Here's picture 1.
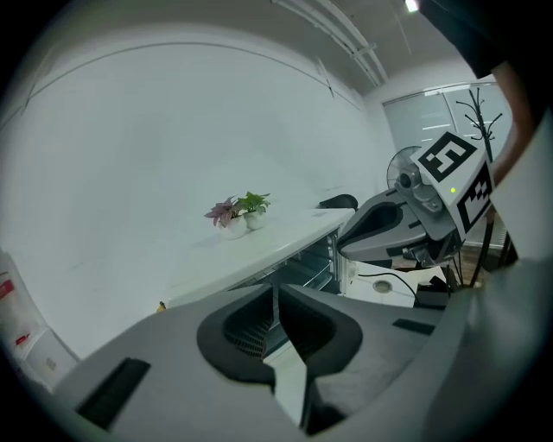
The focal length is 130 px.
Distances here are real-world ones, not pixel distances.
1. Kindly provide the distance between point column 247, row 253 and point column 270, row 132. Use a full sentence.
The distance of point column 247, row 253 from point column 270, row 132 is about 70.1 cm.
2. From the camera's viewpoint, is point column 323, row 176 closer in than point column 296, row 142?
no
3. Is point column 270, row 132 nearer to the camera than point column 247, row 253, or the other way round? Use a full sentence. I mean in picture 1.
Between point column 247, row 253 and point column 270, row 132, the one that comes first in depth is point column 247, row 253.
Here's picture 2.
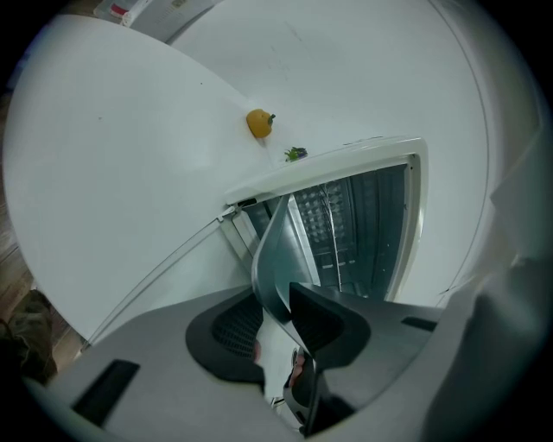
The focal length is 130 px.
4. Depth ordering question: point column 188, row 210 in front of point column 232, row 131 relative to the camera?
yes
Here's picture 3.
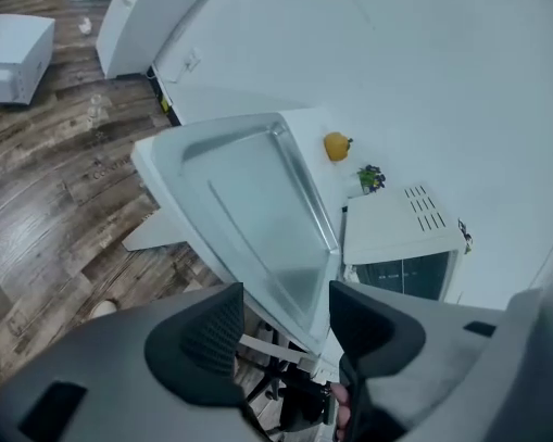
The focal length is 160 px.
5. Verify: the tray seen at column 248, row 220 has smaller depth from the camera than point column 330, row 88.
yes
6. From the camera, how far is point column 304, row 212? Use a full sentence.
The z-distance from the camera to point column 304, row 212 is 27.4 cm.
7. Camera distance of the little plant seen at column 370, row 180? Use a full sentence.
The distance from the camera to the little plant seen at column 370, row 180 is 52.4 cm.
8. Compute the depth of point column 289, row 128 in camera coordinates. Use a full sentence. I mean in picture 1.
From where the picture was taken, point column 289, row 128 is about 70.8 cm away.
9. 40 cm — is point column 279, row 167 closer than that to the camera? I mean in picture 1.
no
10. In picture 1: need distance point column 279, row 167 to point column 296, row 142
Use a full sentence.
Measured point to point, point column 279, row 167 and point column 296, row 142 are 24.6 cm apart.
